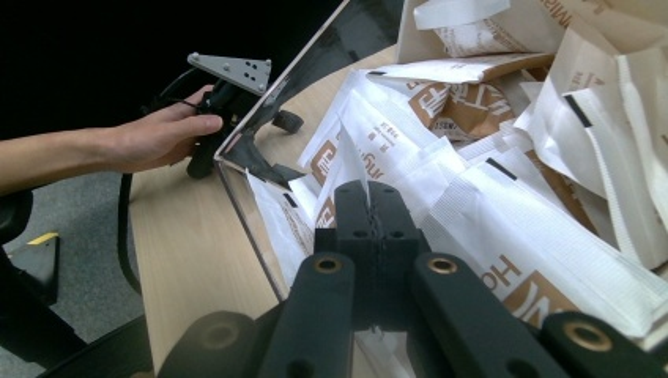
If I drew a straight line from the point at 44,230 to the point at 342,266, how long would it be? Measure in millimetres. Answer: 1836 mm
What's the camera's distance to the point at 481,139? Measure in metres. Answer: 0.124 m
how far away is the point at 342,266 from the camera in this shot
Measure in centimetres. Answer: 7.0 cm
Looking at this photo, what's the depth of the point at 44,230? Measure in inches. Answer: 56.4 in
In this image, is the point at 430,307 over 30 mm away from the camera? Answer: Yes
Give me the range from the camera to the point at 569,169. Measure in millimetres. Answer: 92 mm
